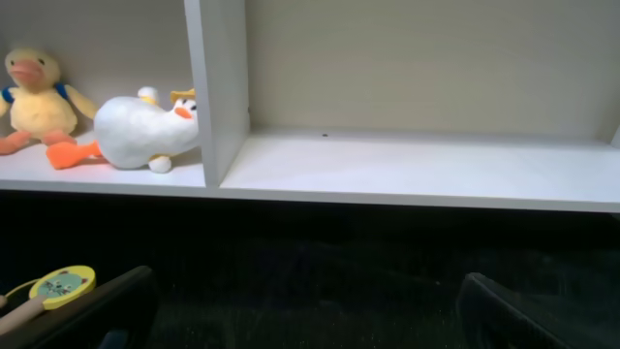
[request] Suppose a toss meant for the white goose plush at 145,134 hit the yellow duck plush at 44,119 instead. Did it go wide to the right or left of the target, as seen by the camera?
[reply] left
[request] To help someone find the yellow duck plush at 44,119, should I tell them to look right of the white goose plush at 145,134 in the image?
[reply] no
